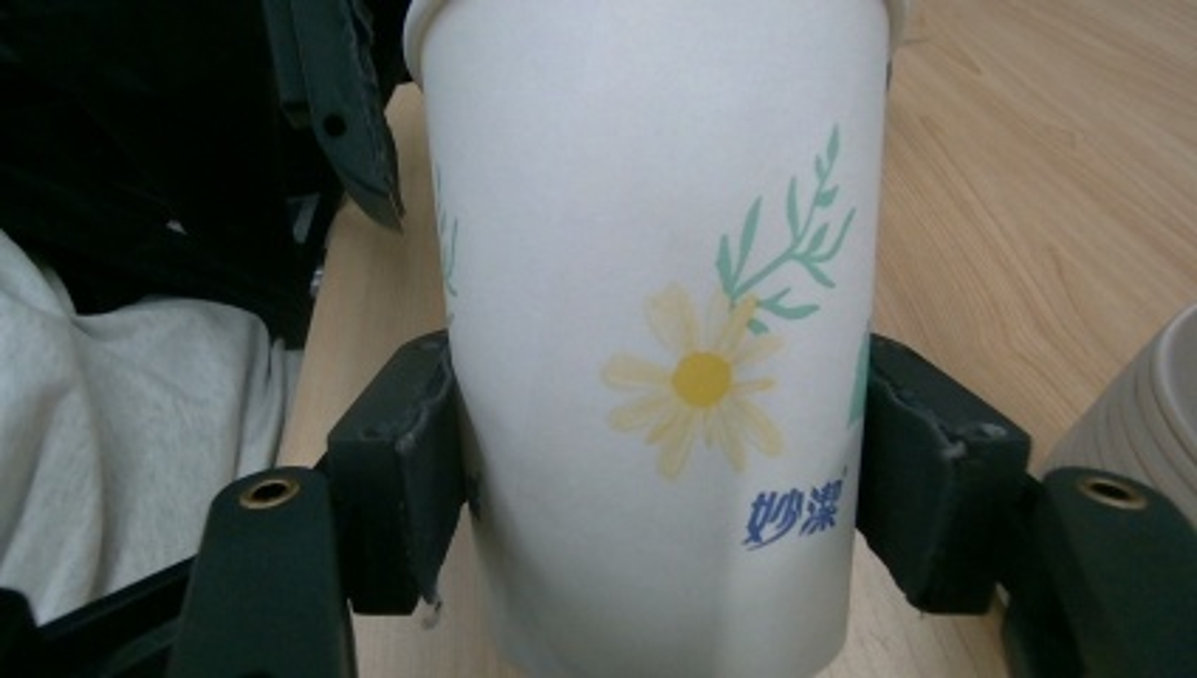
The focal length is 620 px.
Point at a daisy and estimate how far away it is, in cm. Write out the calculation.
Pixel: (704, 382)
Edges: (605, 381), (772, 381)
Size in pixels = 772 − 605 = 167 px
Physical size ≈ 1.9 cm
Distance from the camera = focal length × physical size / size in pixels = 620 × 1.9 / 167 = 7.1 cm
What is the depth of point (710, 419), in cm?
7.0
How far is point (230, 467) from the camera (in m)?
0.242
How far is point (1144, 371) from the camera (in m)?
0.135
